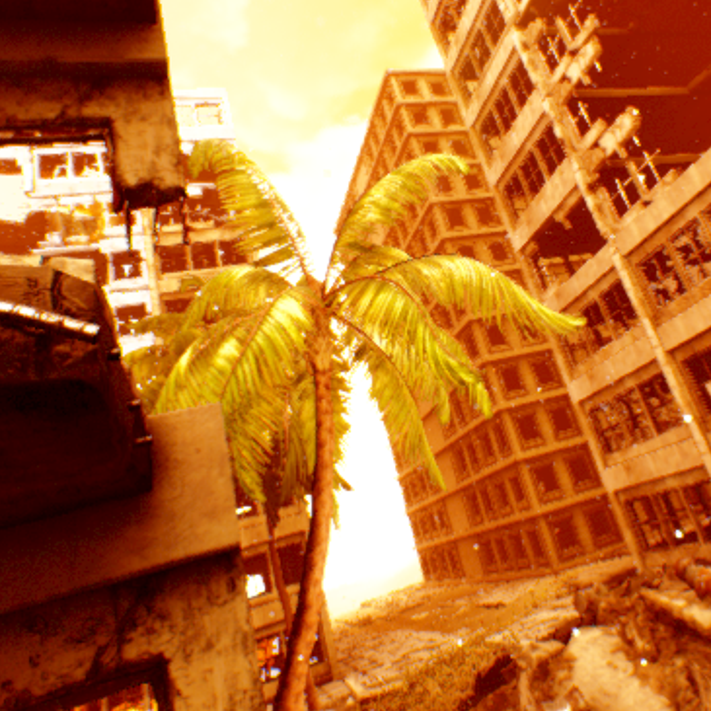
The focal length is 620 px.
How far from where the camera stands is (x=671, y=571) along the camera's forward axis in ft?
60.7

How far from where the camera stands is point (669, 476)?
17846mm

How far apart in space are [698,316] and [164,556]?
15.7 metres

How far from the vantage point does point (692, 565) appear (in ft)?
50.3

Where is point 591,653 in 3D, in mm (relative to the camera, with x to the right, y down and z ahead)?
(3755, 4544, 10230)

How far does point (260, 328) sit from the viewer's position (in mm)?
7370

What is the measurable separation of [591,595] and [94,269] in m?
18.1

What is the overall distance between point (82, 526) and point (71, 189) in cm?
3279

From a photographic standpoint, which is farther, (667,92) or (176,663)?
(667,92)

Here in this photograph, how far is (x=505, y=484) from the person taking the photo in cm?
4008

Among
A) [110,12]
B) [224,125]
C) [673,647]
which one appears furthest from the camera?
[224,125]

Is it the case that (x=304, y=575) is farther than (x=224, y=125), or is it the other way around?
(x=224, y=125)

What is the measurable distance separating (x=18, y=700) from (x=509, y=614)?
88.6 feet

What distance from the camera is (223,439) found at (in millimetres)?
3276

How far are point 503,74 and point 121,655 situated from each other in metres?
23.1

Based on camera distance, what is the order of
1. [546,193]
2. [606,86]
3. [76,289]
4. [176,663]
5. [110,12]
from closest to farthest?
[76,289] < [176,663] < [110,12] < [546,193] < [606,86]

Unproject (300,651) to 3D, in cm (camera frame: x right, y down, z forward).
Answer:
(-54, 326, 781)

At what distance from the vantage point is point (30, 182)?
31378mm

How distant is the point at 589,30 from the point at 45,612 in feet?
63.8

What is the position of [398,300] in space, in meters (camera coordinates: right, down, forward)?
(0.54, -0.68, 7.26)

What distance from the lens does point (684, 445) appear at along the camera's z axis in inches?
661

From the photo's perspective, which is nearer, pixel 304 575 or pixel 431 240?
pixel 304 575

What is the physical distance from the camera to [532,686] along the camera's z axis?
10172 millimetres
